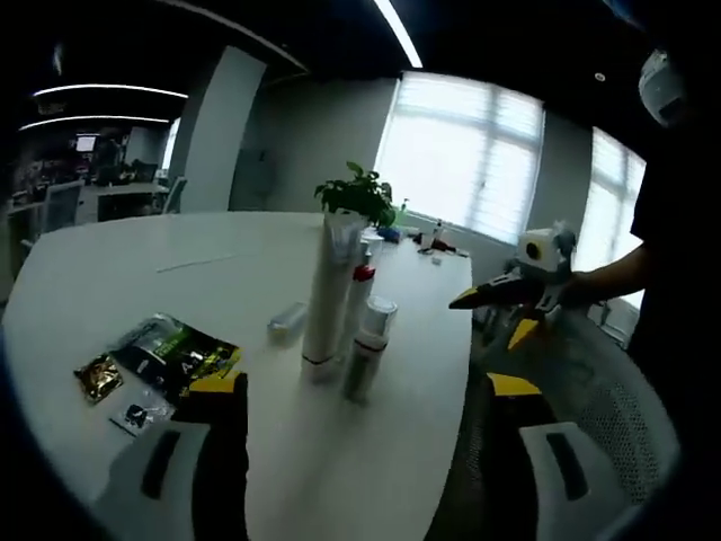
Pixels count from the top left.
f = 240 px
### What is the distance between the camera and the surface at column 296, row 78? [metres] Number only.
2.65

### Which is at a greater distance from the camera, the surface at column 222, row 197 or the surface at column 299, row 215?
surface at column 222, row 197

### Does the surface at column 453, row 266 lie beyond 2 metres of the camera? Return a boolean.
False

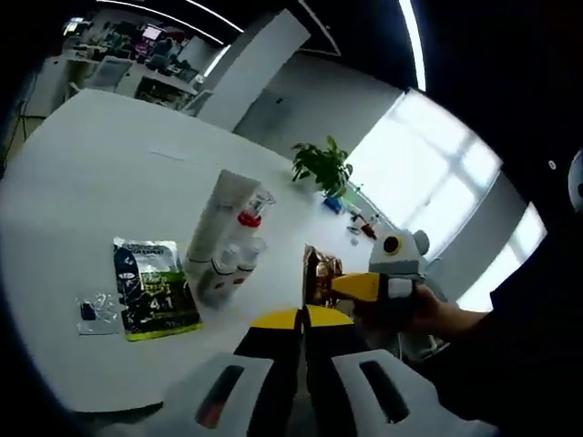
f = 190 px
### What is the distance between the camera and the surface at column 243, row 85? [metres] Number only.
2.35

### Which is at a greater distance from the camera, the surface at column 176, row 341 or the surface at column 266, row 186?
surface at column 266, row 186

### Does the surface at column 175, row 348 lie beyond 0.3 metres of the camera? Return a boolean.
False

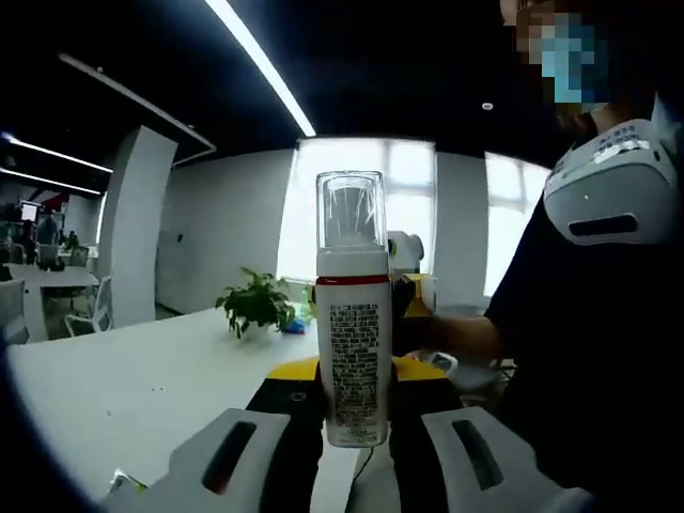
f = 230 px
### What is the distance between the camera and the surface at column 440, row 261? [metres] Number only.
2.28

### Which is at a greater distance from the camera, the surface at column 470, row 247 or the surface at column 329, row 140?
surface at column 329, row 140

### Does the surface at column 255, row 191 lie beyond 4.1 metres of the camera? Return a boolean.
False

